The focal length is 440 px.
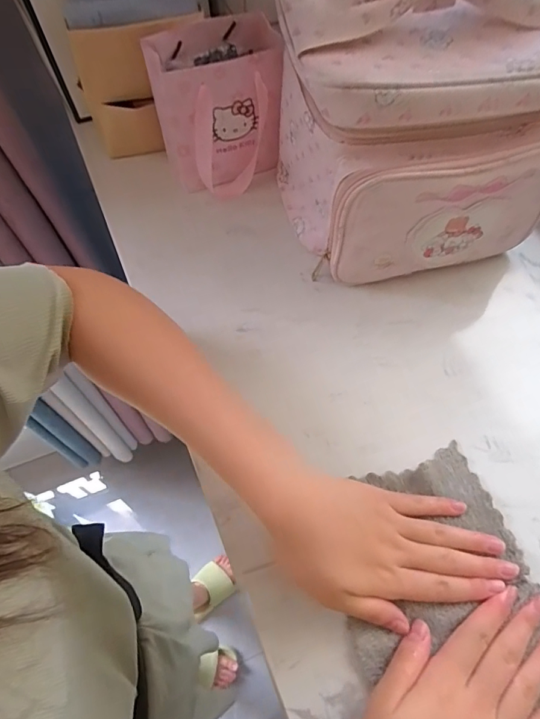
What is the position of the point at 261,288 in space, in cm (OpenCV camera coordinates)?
(-0.7, -6.5, 41.7)

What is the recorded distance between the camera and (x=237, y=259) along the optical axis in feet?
1.447

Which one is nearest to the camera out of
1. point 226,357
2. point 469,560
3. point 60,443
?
point 469,560

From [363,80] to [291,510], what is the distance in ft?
0.901

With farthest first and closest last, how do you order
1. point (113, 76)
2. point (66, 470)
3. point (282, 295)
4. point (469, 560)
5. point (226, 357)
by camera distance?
point (66, 470) > point (113, 76) > point (282, 295) > point (226, 357) > point (469, 560)

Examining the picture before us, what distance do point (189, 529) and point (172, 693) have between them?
3.084ft

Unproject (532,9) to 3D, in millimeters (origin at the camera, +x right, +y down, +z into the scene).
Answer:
(182, -240, 311)

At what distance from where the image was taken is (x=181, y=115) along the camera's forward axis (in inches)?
16.53

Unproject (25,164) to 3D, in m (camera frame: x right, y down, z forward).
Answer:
(-0.321, -0.255, 0.598)

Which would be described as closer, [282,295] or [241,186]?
[282,295]

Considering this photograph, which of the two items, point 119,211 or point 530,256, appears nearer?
point 530,256

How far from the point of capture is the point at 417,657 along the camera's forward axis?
24.7 centimetres

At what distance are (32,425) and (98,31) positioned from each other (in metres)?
0.835

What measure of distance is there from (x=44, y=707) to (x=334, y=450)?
22.8cm

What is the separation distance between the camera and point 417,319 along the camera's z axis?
395mm

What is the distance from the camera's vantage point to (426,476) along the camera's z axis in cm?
31.0

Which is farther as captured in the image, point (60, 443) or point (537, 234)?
point (60, 443)

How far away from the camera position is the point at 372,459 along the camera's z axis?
32.9 cm

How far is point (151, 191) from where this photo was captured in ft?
1.671

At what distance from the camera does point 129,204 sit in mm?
508

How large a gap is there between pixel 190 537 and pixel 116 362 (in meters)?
1.158

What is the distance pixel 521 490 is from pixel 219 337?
267 millimetres

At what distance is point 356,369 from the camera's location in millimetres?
370
